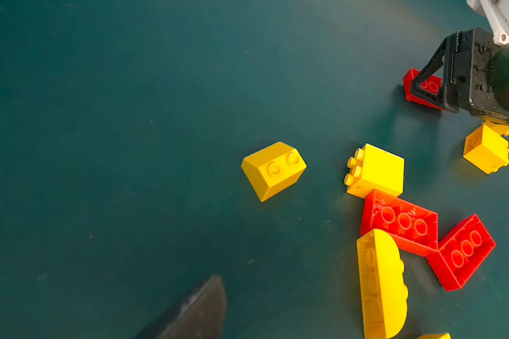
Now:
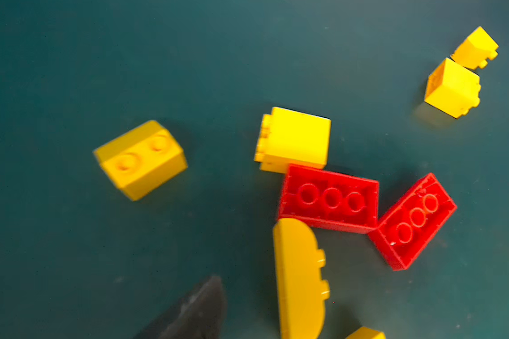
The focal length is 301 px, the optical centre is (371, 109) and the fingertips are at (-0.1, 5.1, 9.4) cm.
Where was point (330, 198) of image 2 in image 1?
[403, 220]
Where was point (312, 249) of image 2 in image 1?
[397, 257]
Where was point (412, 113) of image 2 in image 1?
[452, 166]
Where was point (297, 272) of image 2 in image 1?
[386, 274]
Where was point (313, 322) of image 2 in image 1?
[399, 315]
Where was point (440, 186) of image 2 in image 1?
[483, 226]
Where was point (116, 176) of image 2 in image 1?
[266, 178]
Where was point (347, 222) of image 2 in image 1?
[416, 242]
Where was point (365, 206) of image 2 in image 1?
[428, 232]
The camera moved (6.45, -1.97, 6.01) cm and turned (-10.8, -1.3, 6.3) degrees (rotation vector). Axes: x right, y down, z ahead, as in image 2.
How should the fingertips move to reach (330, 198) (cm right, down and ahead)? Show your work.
Same point in image 1: (403, 220)
Lens distortion: small
Without the rotation = (403, 220) rotated by (10.8, 1.3, -6.3) degrees = (417, 155)
Shift in x = 417 - 330 = 87 px
Pixels from centre = 417 - 371 = 46 px
Depth = (focal length * move right - pixels from centre * move ahead) / shift = (301 * 6.45 - 46 * 6.01) / 87 = (1941.45 - 276.46) / 87 = 1664.99 / 87 = 19.1 cm
Right of the camera ~ -2.6 cm
Down from the camera ~ 5.2 cm
From the fingertips = (right, down, depth) - fingertips = (-2.6, 5.2, 19.1) - (-0.1, 5.1, 9.4) = (-2.5, 0.1, 9.7) cm
Would closing now pinch that exact spot? no
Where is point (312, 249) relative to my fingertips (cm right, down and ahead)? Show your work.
Same point in image 1: (397, 257)
Lens distortion: small
Without the rotation = (397, 257) rotated by (10.8, 1.3, -6.3) degrees = (414, 188)
Shift in x = 414 - 312 = 102 px
Pixels from centre = 414 - 371 = 43 px
Depth = (focal length * move right - pixels from centre * move ahead) / shift = (301 * 6.45 - 43 * 6.01) / 102 = (1941.45 - 258.43) / 102 = 1683.02 / 102 = 16.5 cm
Right of the camera ~ -3.2 cm
Down from the camera ~ 7.1 cm
From the fingertips = (right, down, depth) - fingertips = (-3.2, 7.1, 16.5) - (-0.1, 5.1, 9.4) = (-3.1, 2.0, 7.1) cm
Would closing now pinch that exact spot? no
